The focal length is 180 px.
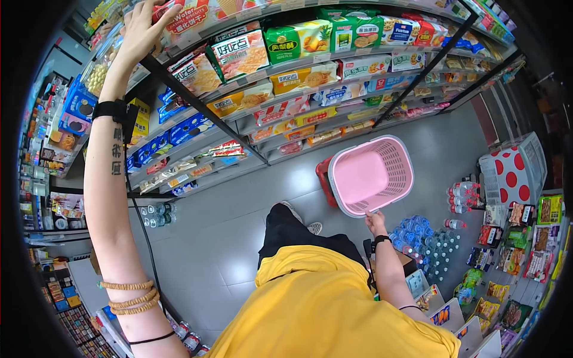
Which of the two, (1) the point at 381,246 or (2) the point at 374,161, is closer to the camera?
(1) the point at 381,246

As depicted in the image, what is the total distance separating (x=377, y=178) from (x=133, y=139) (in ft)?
3.96

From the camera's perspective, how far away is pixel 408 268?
105.7 cm

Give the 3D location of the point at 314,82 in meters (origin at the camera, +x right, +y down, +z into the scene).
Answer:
(0.057, -0.320, 0.576)

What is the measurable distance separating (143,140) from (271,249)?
23.58 inches

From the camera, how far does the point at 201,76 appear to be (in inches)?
14.56

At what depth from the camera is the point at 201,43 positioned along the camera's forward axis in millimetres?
323

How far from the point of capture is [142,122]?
0.43 metres

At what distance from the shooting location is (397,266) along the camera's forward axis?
0.44 metres

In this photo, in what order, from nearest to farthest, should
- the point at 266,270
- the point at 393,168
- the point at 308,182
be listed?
the point at 266,270, the point at 393,168, the point at 308,182

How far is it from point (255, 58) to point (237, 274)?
1.67 metres

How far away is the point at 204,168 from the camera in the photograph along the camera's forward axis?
1.12 metres

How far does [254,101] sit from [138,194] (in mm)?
1067

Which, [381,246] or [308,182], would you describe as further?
[308,182]

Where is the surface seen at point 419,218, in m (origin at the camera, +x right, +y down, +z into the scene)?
(1.126, 0.396, 1.387)

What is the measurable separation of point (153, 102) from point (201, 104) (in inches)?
9.88

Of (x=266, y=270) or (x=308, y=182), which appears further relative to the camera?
(x=308, y=182)

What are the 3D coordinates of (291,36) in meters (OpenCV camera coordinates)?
(-0.015, -0.333, 0.348)

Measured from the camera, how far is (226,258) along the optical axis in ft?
4.70

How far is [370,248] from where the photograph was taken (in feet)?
1.98

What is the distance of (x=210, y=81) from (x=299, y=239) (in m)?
0.56

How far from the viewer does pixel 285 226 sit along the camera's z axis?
2.173ft

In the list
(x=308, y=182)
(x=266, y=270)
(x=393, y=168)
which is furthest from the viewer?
(x=308, y=182)
